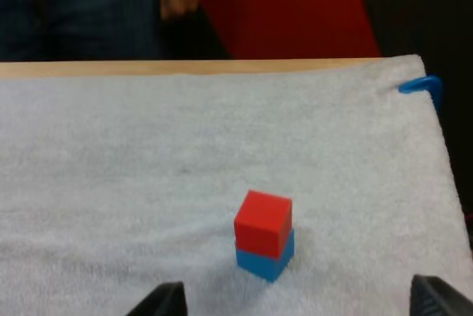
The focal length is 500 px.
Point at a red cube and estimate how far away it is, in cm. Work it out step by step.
Position in the image: (262, 223)
Opposite edges: (255, 254), (270, 195)
Span in pixels = √((270 - 255)² + (254 - 195)²) = 61 px
True span ≈ 5.4 cm
Distance from the camera = focal length × true span / span in pixels = 500 × 5.4 / 61 = 44.3 cm
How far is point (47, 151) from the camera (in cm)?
61.0
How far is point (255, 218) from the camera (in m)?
0.42
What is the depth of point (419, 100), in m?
0.65
